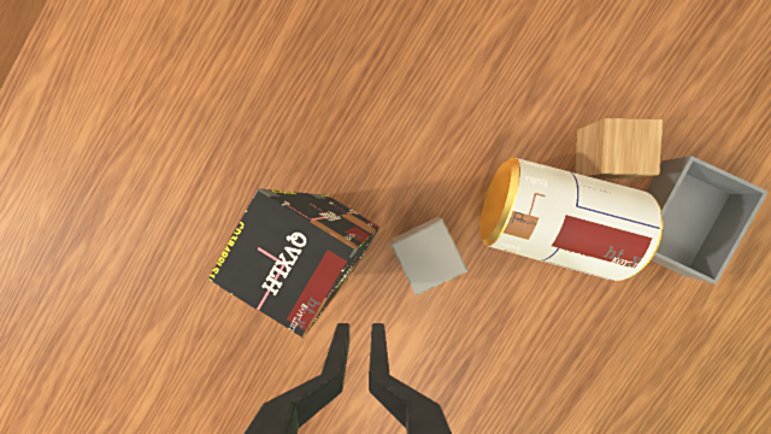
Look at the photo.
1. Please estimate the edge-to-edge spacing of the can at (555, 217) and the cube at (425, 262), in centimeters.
2.3
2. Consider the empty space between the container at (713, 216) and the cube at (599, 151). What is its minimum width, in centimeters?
2.3
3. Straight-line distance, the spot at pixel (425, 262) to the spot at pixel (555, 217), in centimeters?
10.0
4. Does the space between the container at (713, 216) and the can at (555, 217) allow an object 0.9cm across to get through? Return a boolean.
true
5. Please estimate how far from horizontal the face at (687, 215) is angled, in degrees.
0
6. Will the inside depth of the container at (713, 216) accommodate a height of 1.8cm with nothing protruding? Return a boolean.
true
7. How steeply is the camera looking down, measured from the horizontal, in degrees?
86
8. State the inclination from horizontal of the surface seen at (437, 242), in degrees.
0
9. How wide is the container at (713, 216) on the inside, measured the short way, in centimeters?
6.0
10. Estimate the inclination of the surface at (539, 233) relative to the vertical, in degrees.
63
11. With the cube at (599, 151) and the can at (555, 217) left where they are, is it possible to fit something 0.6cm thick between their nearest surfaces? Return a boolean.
false
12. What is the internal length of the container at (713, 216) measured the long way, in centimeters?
7.8
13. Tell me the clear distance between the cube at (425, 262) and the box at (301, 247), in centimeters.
1.6
